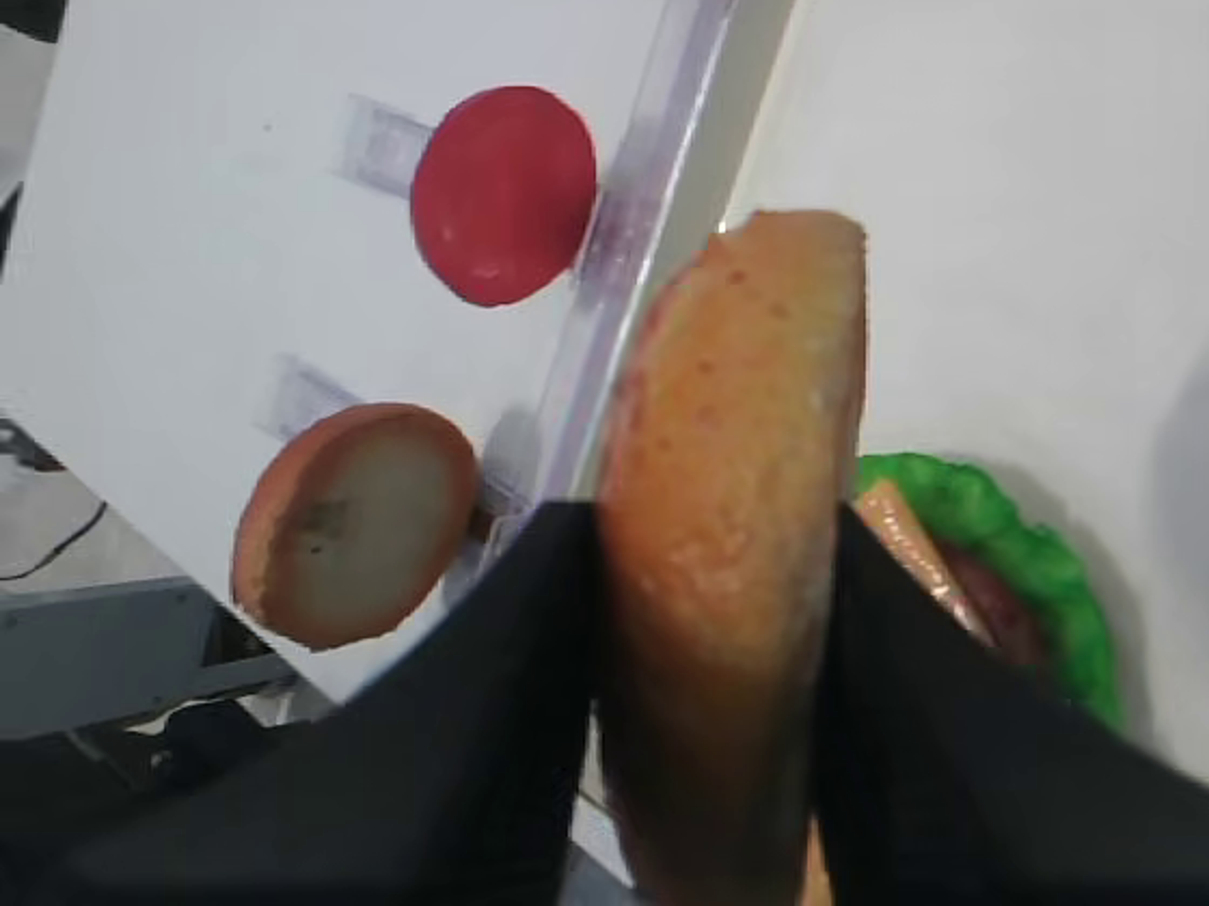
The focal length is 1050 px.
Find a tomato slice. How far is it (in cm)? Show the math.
Pixel: (501, 195)
Edges: (465, 301), (540, 90)
Size in pixels = sqrt((540 - 465)^2 + (301 - 90)^2) = 224 px
True size ≈ 8.0 cm
Distance = focal length * true size / size in pixels = 1050 * 8.0 / 224 = 37.5 cm
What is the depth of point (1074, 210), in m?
0.316
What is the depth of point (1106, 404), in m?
0.309
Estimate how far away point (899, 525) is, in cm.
28.7
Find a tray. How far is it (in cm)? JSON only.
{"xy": [1015, 195], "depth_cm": 32.6}
